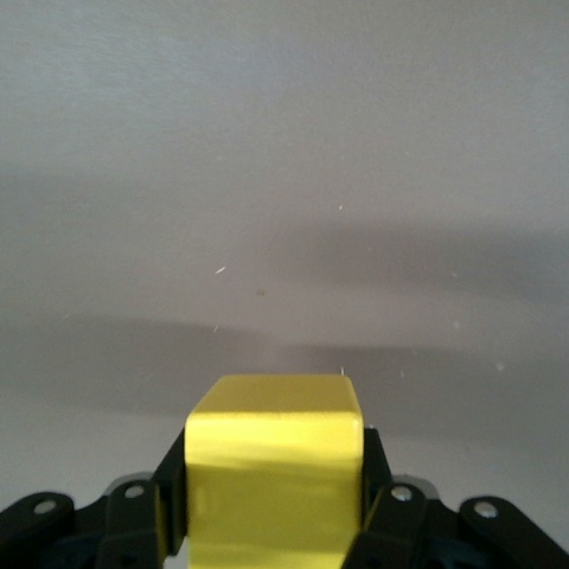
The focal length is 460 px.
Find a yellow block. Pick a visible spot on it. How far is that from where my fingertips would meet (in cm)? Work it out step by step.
Where the fingertips would meet: pixel (283, 453), depth ≈ 16.4 cm
Yellow block: pixel (272, 441), depth ≈ 13.5 cm
Forward = object depth - fingertip depth = 13.5 - 16.4 = -2.9 cm
Right of the fingertips ≈ -0.1 cm
Down from the fingertips ≈ -1.4 cm
Total distance = √(forward² + right² + down²) = √((-2.9)² + (-0.1)² + (-1.4)²) = 3.2 cm
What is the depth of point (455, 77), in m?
0.204
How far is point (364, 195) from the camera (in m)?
0.219
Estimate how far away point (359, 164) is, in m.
0.215
